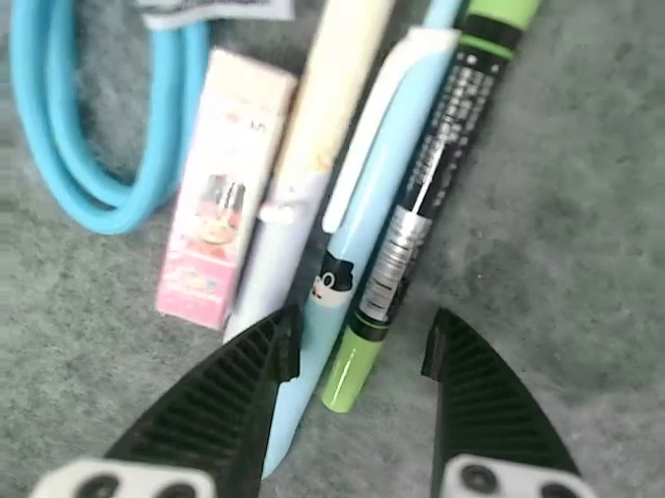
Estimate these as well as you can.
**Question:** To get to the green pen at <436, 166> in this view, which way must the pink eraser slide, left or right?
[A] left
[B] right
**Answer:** [B]

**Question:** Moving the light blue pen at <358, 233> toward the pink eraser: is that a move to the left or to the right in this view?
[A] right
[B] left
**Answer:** [B]

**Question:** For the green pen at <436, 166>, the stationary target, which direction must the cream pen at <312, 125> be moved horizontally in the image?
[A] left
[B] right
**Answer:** [B]

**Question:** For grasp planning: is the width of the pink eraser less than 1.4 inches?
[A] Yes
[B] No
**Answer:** [A]

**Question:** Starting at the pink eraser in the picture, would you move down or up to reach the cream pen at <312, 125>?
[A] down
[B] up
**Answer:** [B]

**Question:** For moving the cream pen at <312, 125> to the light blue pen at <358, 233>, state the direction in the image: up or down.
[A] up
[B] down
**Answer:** [B]

